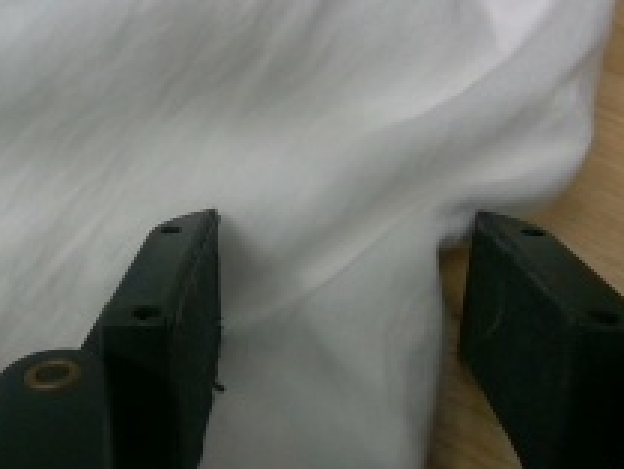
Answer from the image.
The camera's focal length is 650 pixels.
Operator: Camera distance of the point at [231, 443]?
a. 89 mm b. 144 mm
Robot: a
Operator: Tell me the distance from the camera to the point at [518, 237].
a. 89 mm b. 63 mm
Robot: a
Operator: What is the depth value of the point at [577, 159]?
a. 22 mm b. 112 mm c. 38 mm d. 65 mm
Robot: b
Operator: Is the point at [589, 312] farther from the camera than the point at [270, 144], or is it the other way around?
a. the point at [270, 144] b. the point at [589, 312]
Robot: a
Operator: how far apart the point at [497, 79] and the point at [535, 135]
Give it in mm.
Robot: 14 mm
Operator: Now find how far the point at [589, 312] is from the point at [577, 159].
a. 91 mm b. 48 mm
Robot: b
